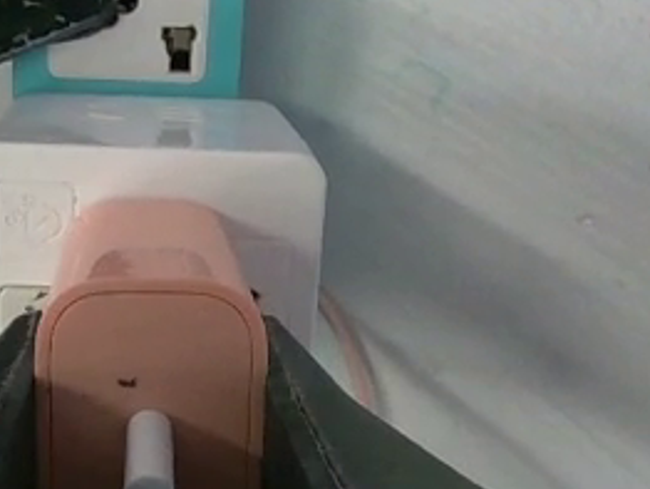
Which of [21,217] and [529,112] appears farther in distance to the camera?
[529,112]

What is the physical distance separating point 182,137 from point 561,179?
3.36 inches

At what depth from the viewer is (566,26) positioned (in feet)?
0.675

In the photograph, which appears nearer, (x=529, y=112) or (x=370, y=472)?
(x=370, y=472)

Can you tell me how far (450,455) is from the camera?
8.98 inches

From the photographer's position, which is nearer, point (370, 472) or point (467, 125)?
point (370, 472)

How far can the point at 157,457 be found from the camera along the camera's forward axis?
11.6cm

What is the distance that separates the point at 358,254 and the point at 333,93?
39 millimetres

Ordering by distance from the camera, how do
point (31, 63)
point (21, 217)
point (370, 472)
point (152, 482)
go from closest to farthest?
point (370, 472) → point (152, 482) → point (21, 217) → point (31, 63)

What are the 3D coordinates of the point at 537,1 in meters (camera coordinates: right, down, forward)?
(0.043, -0.050, 0.208)

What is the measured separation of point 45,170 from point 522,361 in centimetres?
11.4

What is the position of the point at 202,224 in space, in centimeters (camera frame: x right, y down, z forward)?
(-1.8, -0.3, 14.3)

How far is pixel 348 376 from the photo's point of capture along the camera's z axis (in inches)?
9.43

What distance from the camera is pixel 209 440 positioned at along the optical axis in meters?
0.124

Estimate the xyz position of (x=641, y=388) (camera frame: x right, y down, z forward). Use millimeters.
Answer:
(61, 28, 206)

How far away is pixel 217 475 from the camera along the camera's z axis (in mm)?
125

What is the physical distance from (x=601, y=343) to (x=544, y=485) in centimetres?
3.4

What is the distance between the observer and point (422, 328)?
0.229 metres

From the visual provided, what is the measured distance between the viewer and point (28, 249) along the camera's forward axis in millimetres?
152

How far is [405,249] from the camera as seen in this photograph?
22.9 cm

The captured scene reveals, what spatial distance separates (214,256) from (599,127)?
4.07 inches

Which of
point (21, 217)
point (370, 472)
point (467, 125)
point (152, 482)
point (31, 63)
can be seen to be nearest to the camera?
point (370, 472)

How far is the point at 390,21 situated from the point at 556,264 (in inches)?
2.55
